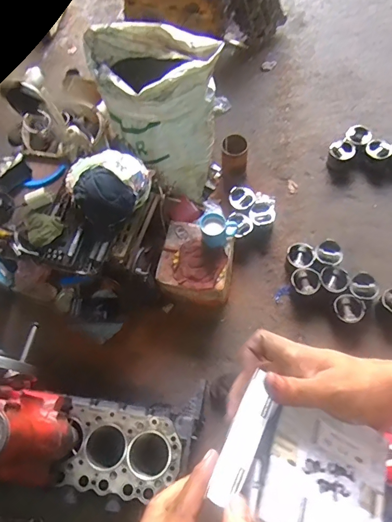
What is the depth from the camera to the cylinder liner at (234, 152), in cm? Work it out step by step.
Edges: (234, 134), (234, 176)
Real span across the line of sight ≈ 16.4 cm
Span in pixels = 176 - 134 = 42 px
Focal length ≈ 400 px
Distance = focal length · real span / span in pixels = 400 · 16.4 / 42 = 156.2 cm
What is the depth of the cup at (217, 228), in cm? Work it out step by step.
Edges: (200, 230), (236, 230)
Real span across the line of sight ≈ 11.6 cm
Span in pixels = 236 - 200 = 36 px
Distance = focal length · real span / span in pixels = 400 · 11.6 / 36 = 128.9 cm
